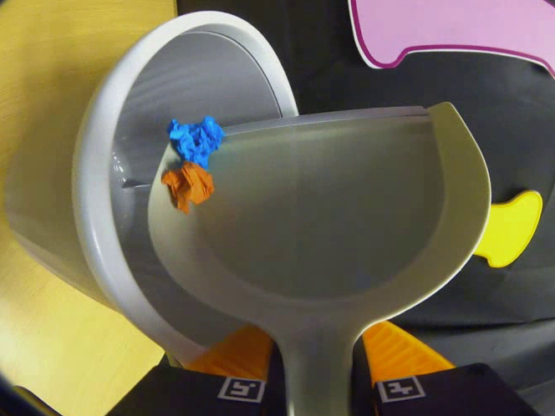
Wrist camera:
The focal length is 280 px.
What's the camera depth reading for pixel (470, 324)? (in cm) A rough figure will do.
Around 45 cm

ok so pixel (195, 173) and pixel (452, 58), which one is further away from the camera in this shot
Pixel (452, 58)

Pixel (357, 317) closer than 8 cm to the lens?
Nope

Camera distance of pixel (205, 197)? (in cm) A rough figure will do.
Around 18 cm

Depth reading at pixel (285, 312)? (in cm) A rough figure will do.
Around 12 cm

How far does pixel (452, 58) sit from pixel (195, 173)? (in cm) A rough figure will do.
Around 32 cm

